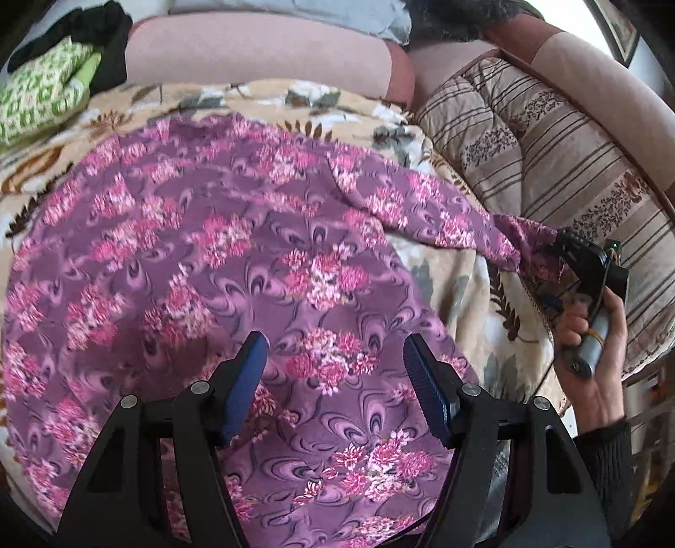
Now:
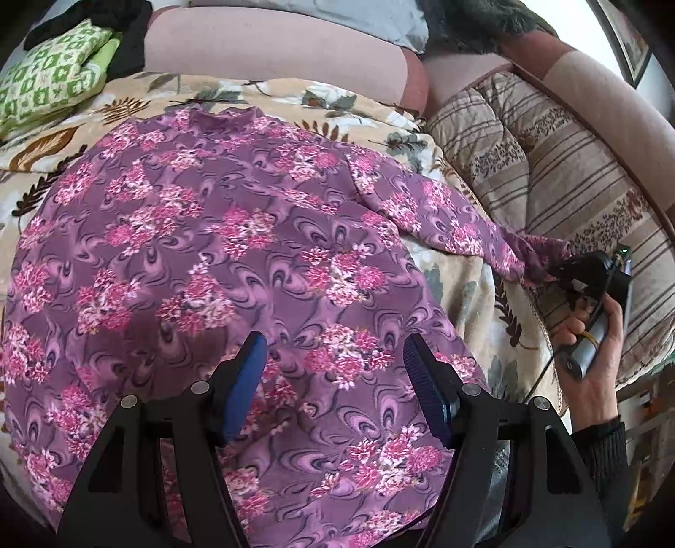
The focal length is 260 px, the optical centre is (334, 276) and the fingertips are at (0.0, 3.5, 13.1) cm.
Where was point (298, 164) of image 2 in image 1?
[277, 166]
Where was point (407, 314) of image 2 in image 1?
[392, 314]
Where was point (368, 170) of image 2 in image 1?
[349, 167]
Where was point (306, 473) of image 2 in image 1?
[288, 481]
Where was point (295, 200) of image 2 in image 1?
[274, 204]
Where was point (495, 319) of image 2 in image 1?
[491, 314]
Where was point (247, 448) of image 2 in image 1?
[230, 456]
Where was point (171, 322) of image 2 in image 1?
[154, 333]
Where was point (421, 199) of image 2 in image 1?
[408, 193]
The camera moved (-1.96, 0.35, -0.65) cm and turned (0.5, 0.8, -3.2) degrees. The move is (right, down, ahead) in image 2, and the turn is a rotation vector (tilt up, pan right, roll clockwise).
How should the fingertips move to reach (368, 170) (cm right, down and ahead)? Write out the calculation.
Match in image 1: (349, 167)
Lens distortion: small
With the camera's turn undone = (349, 167) rotated by (-0.5, -0.8, 3.2) degrees = (351, 171)
Parallax in x = 351 - 368 = -17 px
Pixels from centre = 351 - 334 = 17 px
Depth = (focal length × move right - pixels from centre × move ahead) / parallax = (260 × (-1.96) - 17 × (-0.65)) / (-17) = (-509.6 - (-11.05)) / (-17) = -498.55 / (-17) = 29.3 cm
Right of the camera ≈ 4.1 cm
Down from the camera ≈ -12.9 cm
From the fingertips = (right, down, depth) - fingertips = (4.1, -12.9, 29.3) - (0.0, 3.5, 13.1) = (4.1, -16.4, 16.2) cm
Between the fingers? no
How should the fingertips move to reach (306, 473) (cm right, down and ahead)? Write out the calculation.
Match in image 1: (288, 481)
Lens distortion: too large to triangulate
Estimated depth ≈ 12.5 cm
Right of the camera ≈ -1.7 cm
Down from the camera ≈ 12.1 cm
From the fingertips = (right, down, depth) - fingertips = (-1.7, 12.1, 12.5) - (0.0, 3.5, 13.1) = (-1.7, 8.6, -0.6) cm
Between the fingers? no
